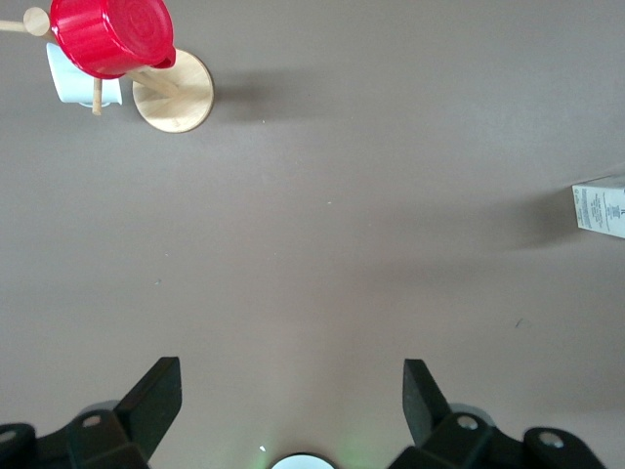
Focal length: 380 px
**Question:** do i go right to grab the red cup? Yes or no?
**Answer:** no

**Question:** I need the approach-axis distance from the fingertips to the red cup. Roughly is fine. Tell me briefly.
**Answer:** Roughly 16 cm ahead of the tips.

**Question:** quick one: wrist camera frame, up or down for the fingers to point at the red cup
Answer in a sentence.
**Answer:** It's up.

